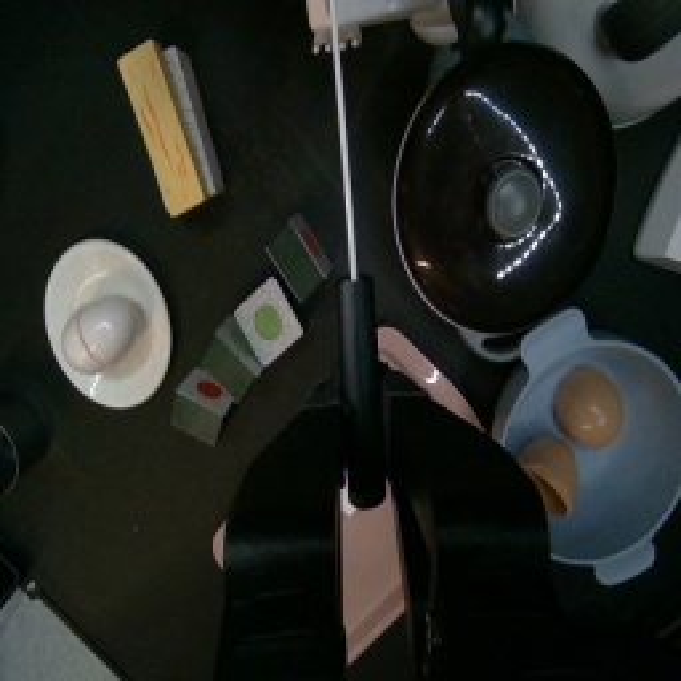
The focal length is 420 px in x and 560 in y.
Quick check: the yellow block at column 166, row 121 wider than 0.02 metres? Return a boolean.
true
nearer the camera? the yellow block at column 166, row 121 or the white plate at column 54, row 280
the yellow block
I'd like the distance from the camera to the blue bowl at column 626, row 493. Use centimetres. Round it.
roughly 29 centimetres
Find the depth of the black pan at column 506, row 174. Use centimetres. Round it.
roughly 20 centimetres
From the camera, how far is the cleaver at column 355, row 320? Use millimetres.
roughly 113 millimetres
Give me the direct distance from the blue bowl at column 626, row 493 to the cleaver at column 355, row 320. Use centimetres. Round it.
roughly 28 centimetres
